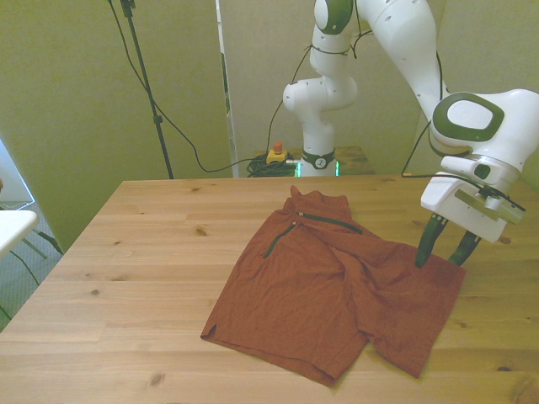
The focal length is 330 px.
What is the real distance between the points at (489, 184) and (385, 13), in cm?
38.4
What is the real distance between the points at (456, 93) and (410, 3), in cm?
19.6
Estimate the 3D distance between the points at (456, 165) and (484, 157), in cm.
5.7
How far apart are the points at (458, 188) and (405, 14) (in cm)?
34.8
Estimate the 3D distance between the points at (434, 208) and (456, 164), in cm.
8.3
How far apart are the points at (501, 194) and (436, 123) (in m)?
0.167
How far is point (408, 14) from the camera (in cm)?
62.6
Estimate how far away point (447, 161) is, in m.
0.572
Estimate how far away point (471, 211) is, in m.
0.581
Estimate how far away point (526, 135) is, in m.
0.542
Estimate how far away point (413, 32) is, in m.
0.635
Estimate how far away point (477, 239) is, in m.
0.619
